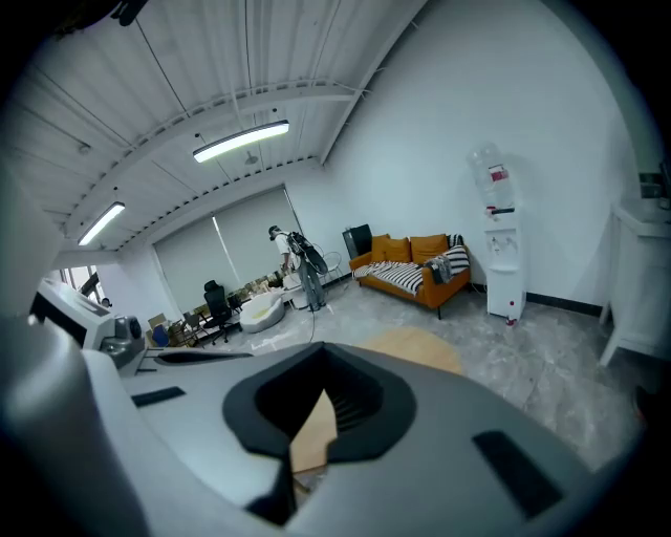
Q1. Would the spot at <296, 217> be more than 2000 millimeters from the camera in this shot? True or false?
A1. true

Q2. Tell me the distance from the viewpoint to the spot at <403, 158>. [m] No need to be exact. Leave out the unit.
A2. 1.49

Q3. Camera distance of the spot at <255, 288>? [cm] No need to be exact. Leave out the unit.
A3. 322

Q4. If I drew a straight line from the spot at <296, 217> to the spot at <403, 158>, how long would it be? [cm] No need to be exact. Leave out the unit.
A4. 235

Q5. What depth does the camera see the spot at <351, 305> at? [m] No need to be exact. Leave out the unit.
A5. 2.22

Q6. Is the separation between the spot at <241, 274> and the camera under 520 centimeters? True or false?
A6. true

